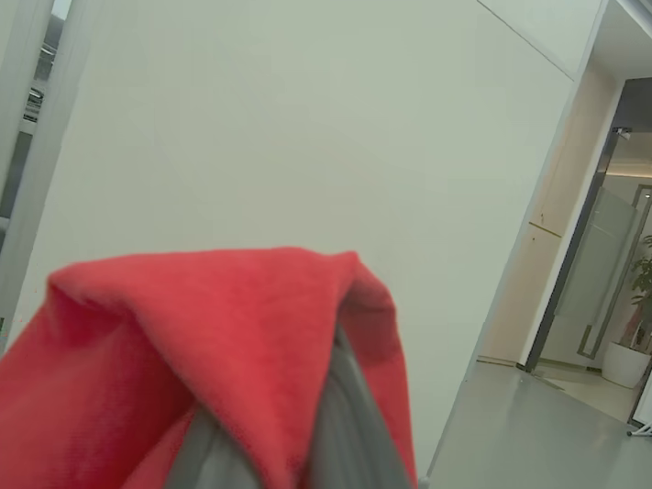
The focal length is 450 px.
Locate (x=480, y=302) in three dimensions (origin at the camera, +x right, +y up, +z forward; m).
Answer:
(0.342, -0.130, 1.062)

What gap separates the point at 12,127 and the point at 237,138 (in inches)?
11.79

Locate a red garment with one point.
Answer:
(160,343)

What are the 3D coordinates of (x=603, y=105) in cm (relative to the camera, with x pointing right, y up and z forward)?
(207.6, 105.1, 360.4)

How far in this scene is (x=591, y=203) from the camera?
364.5 cm

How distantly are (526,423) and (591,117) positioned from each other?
2324mm

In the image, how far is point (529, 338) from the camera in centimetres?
367.8

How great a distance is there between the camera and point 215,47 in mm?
621

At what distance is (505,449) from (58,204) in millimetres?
2233

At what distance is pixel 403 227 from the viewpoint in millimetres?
889

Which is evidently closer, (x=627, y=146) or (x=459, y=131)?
(x=459, y=131)

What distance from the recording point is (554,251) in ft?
11.818

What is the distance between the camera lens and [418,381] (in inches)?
39.58

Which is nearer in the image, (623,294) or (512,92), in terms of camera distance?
(512,92)

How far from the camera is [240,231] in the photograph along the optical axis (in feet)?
2.313

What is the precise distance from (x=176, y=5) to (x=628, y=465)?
115.28 inches

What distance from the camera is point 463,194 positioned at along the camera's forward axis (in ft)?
3.130

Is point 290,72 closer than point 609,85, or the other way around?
point 290,72
